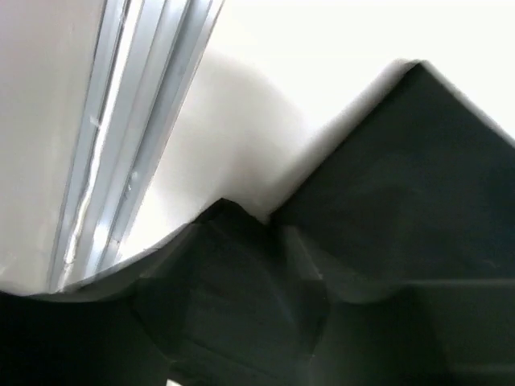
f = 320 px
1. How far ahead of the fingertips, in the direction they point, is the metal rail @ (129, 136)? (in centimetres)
6.4 centimeters
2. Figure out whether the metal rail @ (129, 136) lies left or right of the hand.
Left
